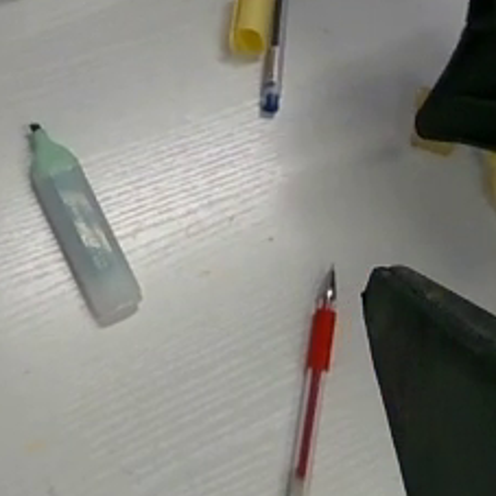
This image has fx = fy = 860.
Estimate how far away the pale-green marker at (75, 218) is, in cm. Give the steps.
Actual span ≈ 10.5 cm
Edges: (31, 125), (124, 318)
Span in the image = √((124 − 31)² + (318 − 125)²) = 214 px
Depth = focal length × actual span ÷ span in the image = 860 × 10.5 ÷ 214 = 42.2 cm
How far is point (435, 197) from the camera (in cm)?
45.6
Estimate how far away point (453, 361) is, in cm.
11.0
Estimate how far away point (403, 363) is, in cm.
13.0
